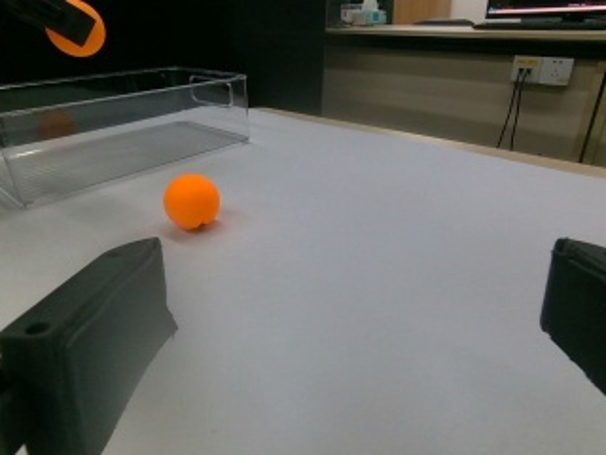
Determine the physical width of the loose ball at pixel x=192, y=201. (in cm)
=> 3.9 cm
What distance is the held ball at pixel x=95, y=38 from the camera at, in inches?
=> 12.1 in
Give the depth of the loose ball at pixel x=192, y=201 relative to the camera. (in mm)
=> 284 mm
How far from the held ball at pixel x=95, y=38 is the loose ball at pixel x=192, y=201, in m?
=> 0.149 m
